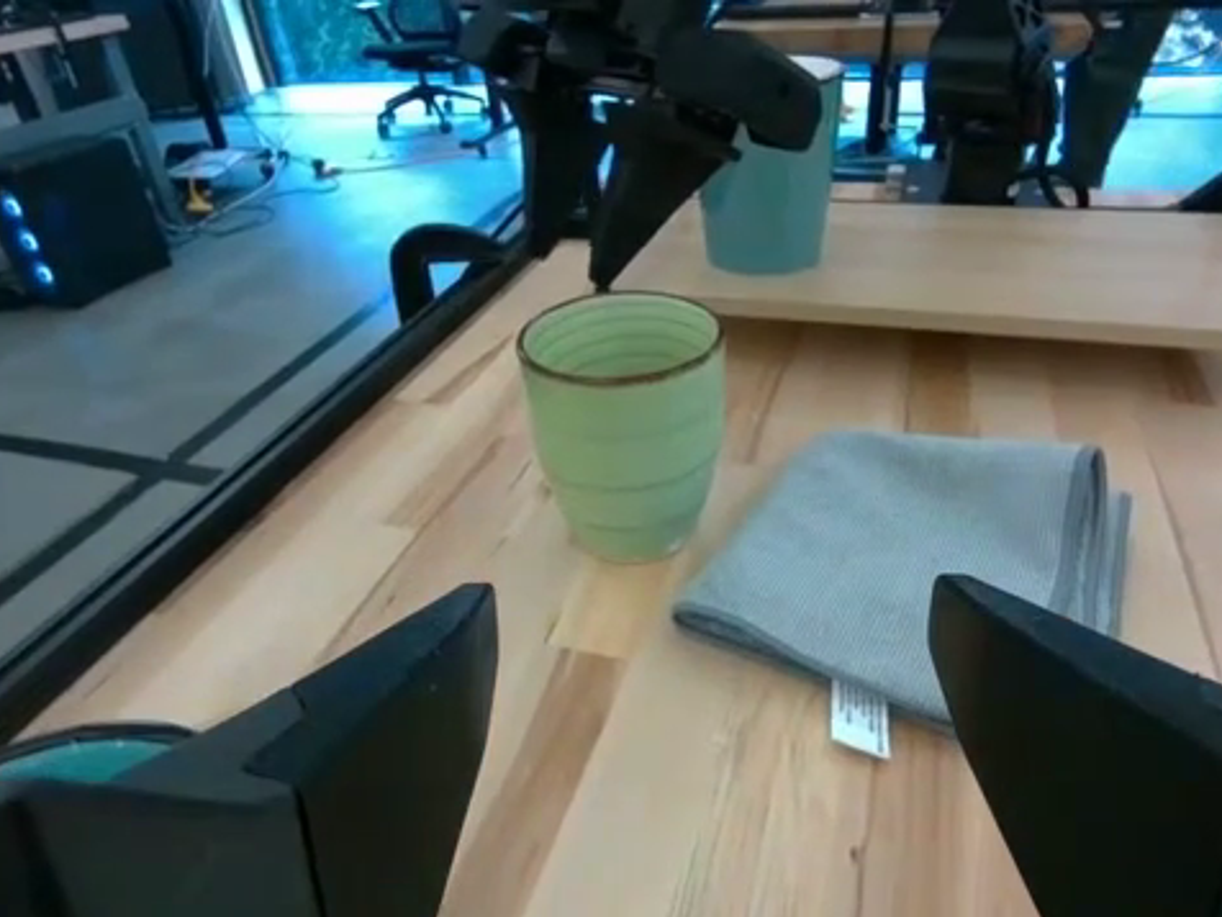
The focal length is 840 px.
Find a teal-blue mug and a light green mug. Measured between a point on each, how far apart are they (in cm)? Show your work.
Teal-blue mug: pixel (763, 196), depth ≈ 50.7 cm
Light green mug: pixel (619, 350), depth ≈ 38.6 cm
Difference in the image plane ≈ 14.1 cm
Depth difference = 50.7 - 38.6 = 12.1 cm
Straight-line distance = √(difference in the image plane² + depth difference²) = √(14.1² + 12.1²) = 18.6 cm
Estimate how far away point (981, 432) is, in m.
0.459
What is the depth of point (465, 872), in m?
0.272
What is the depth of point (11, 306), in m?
3.071
